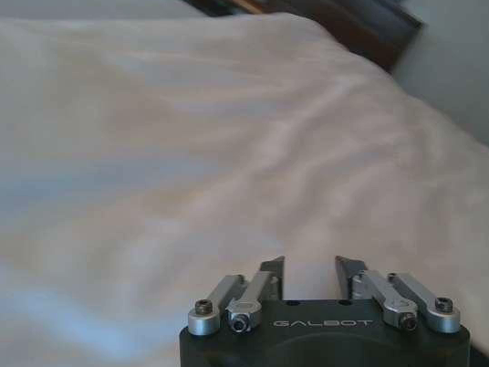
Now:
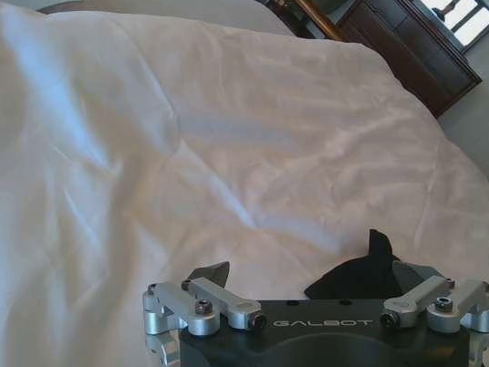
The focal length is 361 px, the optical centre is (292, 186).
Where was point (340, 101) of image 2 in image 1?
[271, 85]
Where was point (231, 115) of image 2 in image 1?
[78, 156]
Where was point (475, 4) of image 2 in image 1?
out of view
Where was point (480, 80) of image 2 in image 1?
[422, 24]
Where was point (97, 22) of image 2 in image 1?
out of view
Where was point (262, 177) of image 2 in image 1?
[147, 245]
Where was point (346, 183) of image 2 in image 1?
[295, 199]
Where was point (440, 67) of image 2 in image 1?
[379, 20]
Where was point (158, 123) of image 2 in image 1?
out of view
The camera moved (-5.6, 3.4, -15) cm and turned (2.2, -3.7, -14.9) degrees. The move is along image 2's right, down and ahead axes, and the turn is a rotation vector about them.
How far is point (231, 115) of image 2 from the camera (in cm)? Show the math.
In image 1: (78, 156)
Lens distortion: small
Without the rotation = (78, 156) rotated by (-2.2, 3.7, 14.9) degrees = (122, 122)
Disparity in x = 122 - 231 = -109 px
Pixels from centre = 122 - 292 = -170 px
Depth = (focal length · move right - pixels from centre · move ahead) / disparity = (361 · (-5.6) - (-170) · (-15)) / (-109) = (-2021.6 - 2550) / (-109) = -4571.6 / (-109) = 41.9 cm
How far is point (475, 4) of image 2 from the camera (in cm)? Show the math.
In image 1: out of view, so can't triangulate
Estimated depth ≈ 290.4 cm
